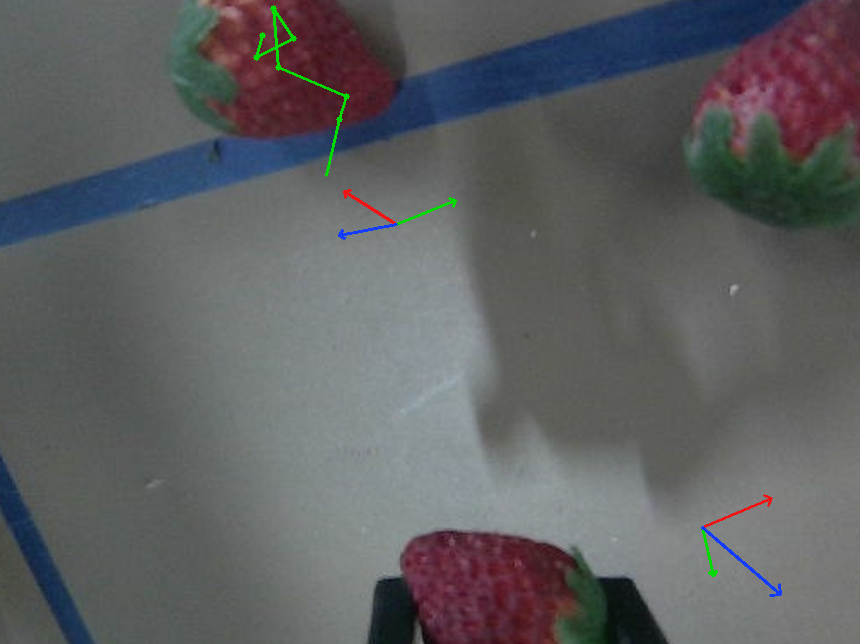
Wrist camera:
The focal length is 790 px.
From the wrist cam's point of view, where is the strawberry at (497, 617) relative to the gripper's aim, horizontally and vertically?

Left 0.4 cm; up 1.6 cm

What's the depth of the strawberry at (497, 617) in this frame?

Around 12.9 cm

